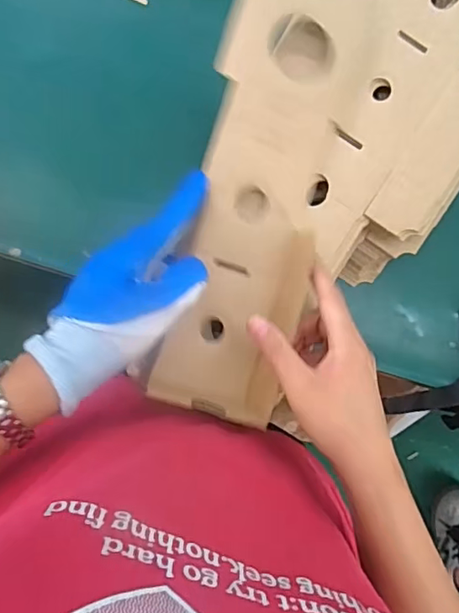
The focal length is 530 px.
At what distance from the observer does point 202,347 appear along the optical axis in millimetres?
425

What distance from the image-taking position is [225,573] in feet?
0.81

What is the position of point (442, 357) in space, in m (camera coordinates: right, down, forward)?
(0.217, 0.051, 0.542)

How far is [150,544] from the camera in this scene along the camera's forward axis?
9.51 inches

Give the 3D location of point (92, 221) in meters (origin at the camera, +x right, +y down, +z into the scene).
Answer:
(-0.140, -0.087, 0.537)

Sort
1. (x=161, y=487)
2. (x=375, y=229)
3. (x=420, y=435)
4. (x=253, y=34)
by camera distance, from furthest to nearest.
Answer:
(x=420, y=435)
(x=375, y=229)
(x=253, y=34)
(x=161, y=487)

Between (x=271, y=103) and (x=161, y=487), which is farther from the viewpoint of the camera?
(x=271, y=103)

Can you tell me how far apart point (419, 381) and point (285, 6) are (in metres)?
0.37

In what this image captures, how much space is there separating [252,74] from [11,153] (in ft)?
0.85

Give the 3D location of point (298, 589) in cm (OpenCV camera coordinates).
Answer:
(3.2, 13.1, 25.2)

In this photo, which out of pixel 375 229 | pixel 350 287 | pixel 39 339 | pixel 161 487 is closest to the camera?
pixel 161 487

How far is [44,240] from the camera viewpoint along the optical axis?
0.52 meters

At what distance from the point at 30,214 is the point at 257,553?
39.1 cm

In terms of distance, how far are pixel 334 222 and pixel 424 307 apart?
16.8 centimetres

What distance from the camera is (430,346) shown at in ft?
1.78

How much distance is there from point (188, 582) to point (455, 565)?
1.20 metres

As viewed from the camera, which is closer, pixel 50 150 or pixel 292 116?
pixel 292 116

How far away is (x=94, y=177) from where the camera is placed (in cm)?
54.0

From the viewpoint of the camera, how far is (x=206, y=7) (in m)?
0.55

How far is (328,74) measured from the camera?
440 millimetres

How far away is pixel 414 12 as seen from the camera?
0.46 meters

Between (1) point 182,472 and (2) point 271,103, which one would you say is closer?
(1) point 182,472

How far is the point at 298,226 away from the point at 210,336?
0.390 feet
